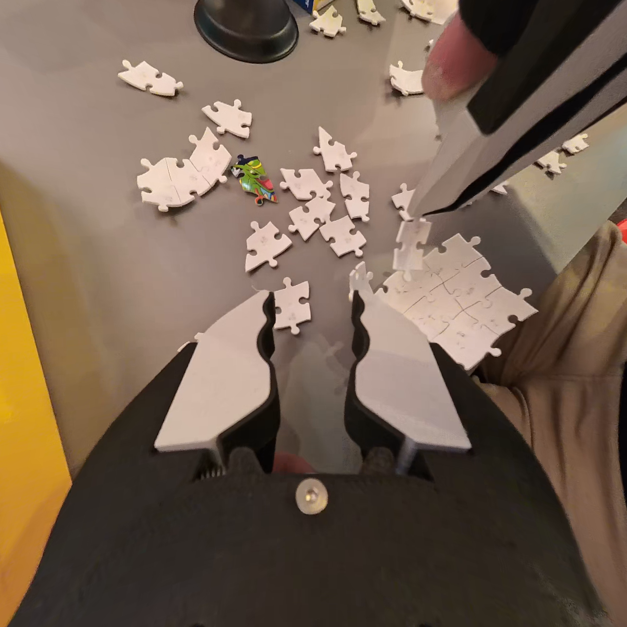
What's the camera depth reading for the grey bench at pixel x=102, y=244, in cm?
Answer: Around 17.2 cm
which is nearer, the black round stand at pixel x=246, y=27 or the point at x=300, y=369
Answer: The point at x=300, y=369
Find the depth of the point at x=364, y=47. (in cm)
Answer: Around 26.0 cm
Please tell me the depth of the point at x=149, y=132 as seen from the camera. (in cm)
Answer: Around 19.7 cm
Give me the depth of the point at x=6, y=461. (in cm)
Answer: Around 10.6 cm
